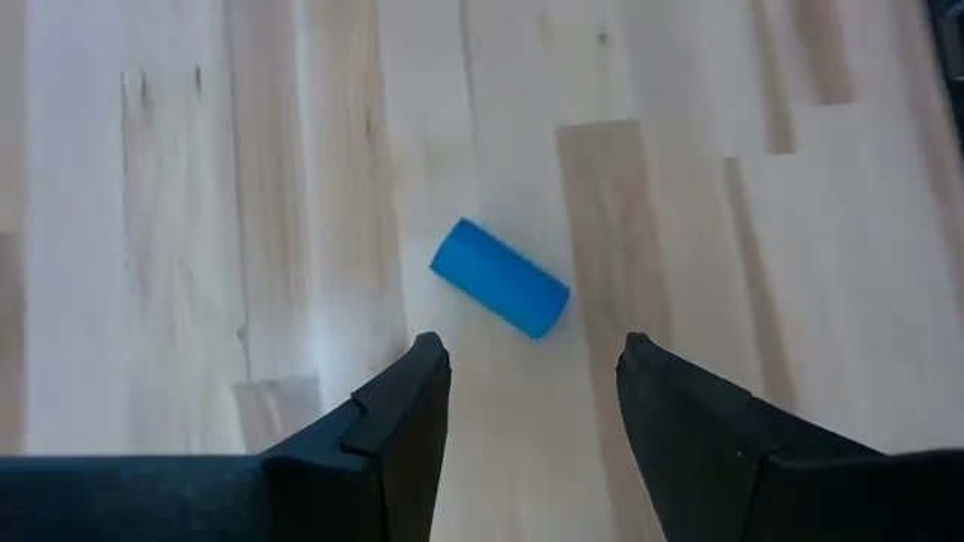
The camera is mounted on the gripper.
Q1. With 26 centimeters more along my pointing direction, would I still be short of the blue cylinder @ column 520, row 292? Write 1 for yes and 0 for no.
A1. 0

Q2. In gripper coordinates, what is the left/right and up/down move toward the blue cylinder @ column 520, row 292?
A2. right 0.5 centimeters; down 2.6 centimeters

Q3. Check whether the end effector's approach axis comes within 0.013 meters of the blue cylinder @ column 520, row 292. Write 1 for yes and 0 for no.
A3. 0

